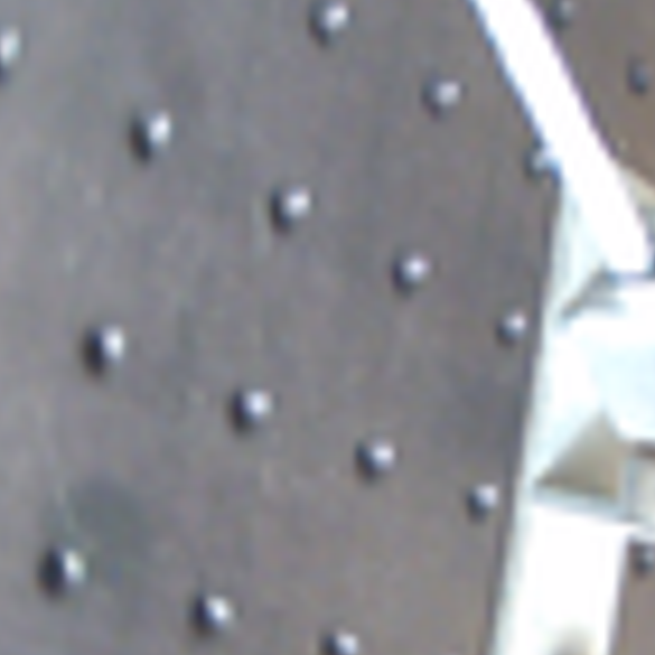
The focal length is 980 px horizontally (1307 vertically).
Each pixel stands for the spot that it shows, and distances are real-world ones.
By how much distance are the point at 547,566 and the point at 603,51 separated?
0.262ft

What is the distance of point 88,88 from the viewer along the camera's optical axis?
0.454 ft

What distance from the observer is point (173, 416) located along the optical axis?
14.6cm

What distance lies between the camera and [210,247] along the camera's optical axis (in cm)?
14.9

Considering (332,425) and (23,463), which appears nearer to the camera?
(23,463)

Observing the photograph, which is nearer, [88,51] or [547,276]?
[88,51]

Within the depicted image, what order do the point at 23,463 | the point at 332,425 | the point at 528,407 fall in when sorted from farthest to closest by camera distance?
the point at 528,407 > the point at 332,425 > the point at 23,463

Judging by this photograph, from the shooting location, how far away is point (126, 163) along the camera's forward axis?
142mm

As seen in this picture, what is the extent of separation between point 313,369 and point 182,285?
0.03 m

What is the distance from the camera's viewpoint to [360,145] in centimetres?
16.3

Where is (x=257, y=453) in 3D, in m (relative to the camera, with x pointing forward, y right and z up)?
(0.153, -0.011, -0.015)

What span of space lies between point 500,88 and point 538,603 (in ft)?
0.24

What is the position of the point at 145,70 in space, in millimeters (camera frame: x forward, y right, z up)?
(143, -27, 29)

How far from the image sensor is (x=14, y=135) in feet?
0.43

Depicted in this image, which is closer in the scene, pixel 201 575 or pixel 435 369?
pixel 201 575

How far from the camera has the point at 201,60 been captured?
0.15 m

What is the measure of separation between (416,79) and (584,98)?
43 millimetres

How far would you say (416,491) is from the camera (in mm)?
170

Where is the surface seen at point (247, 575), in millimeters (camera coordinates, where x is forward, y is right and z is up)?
(152, -13, -29)

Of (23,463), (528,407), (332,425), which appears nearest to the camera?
(23,463)

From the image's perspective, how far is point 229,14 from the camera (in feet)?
0.49

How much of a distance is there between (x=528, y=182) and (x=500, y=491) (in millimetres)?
44
